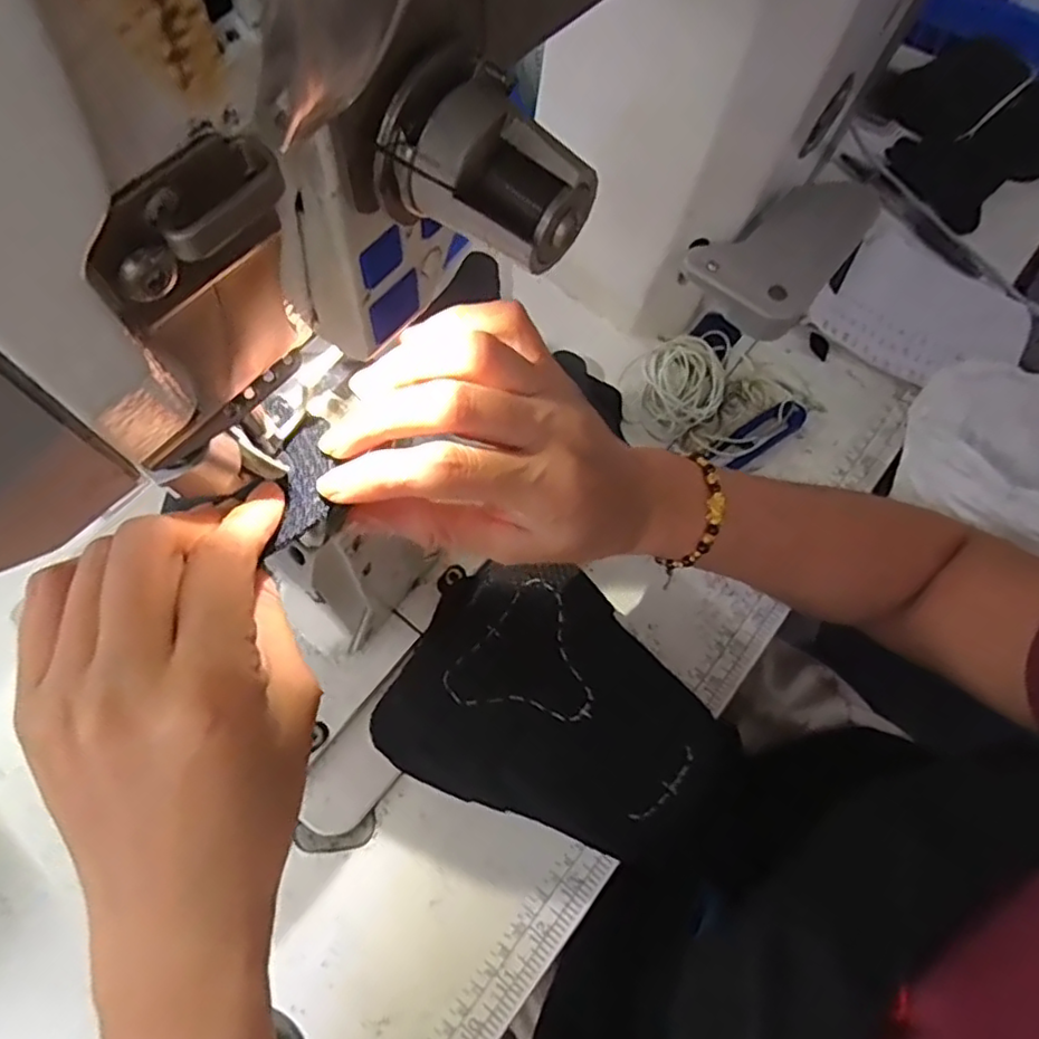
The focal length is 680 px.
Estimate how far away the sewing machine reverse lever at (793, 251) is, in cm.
39.5
